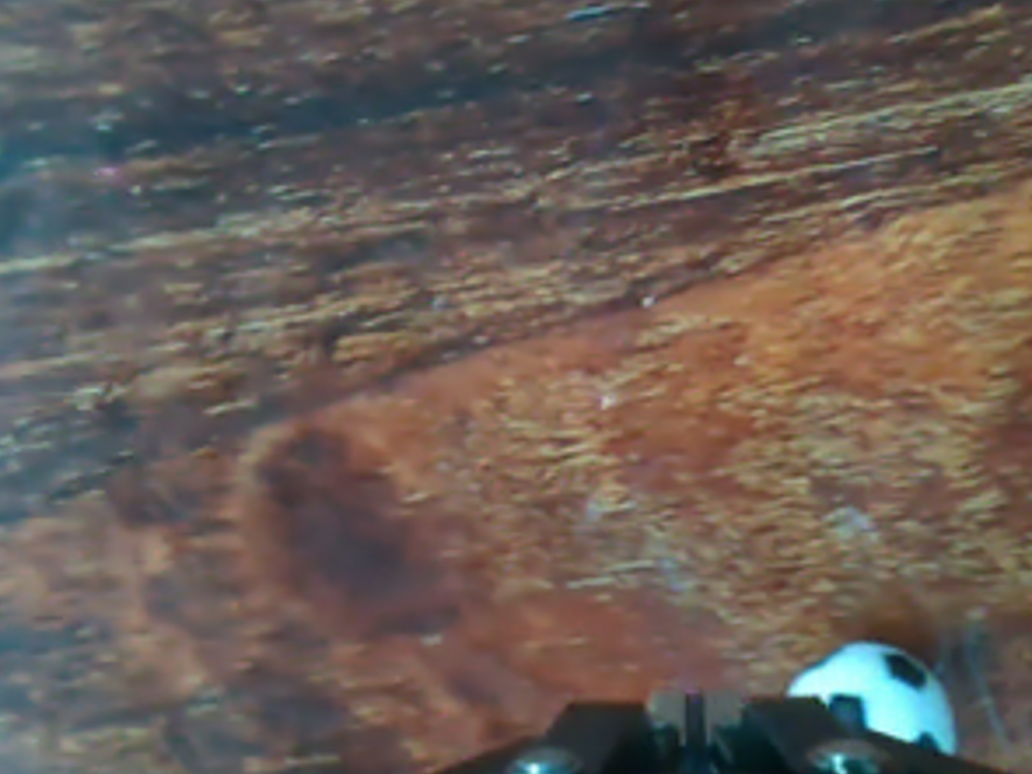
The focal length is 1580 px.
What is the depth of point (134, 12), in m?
0.328
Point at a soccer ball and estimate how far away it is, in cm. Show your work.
Pixel: (865, 677)
Opposite edges: (823, 662), (954, 722)
Apparent size = √((954 - 823)² + (722 - 662)²) = 144 px
Real size ≈ 2.9 cm
Depth = focal length · real size / apparent size = 1580 · 2.9 / 144 = 31.8 cm
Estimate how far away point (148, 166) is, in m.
0.331
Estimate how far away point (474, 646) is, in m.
0.344
